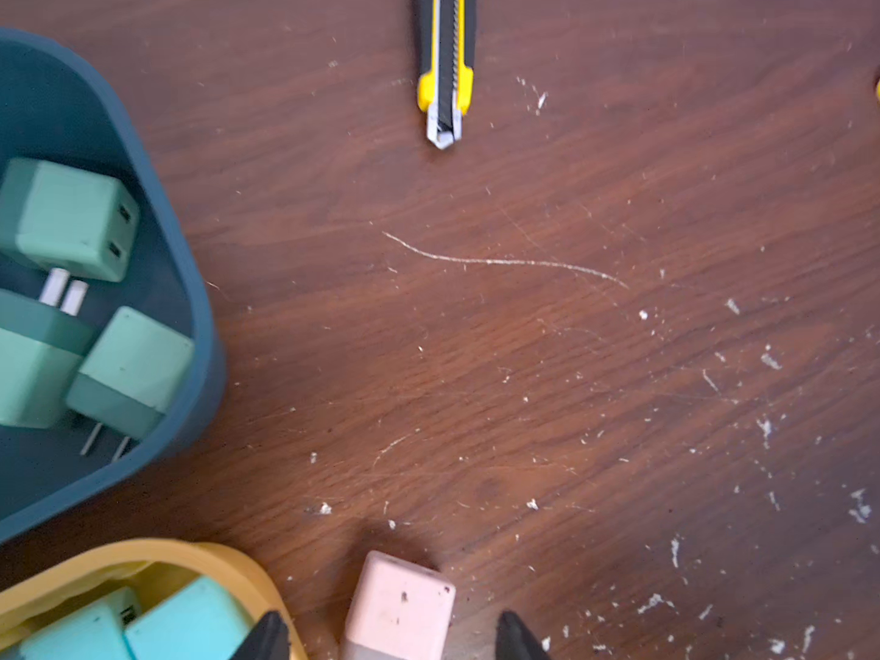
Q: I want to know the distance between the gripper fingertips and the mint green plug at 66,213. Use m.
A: roughly 0.198 m
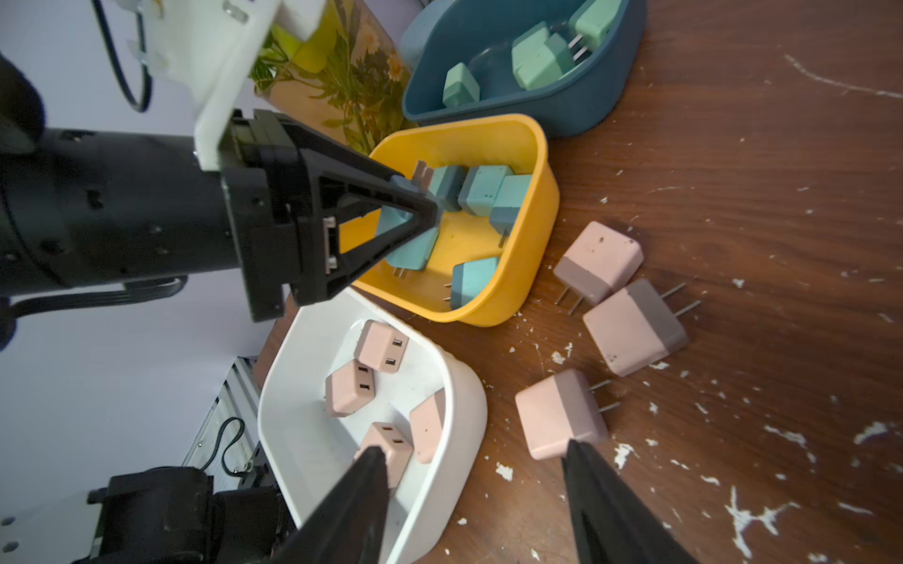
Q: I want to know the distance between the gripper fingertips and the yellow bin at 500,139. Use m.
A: roughly 0.248 m
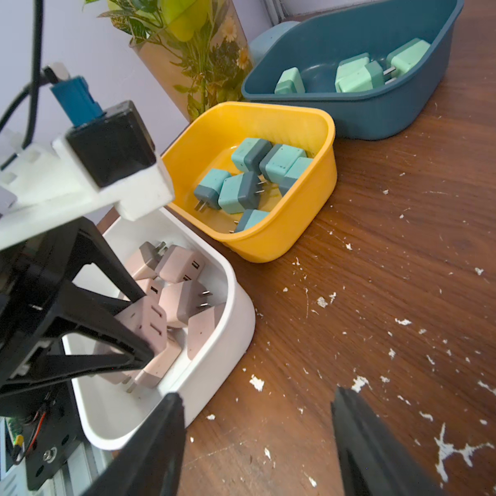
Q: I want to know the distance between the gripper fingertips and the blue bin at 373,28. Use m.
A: roughly 0.440 m
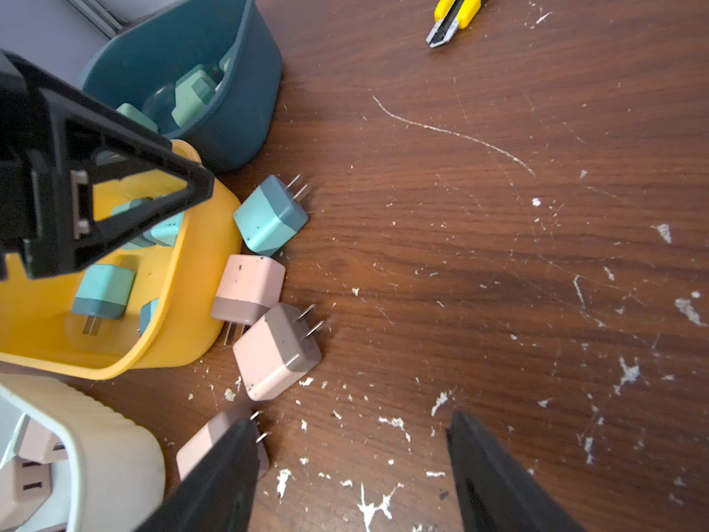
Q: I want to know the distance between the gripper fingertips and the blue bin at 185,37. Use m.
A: roughly 0.409 m
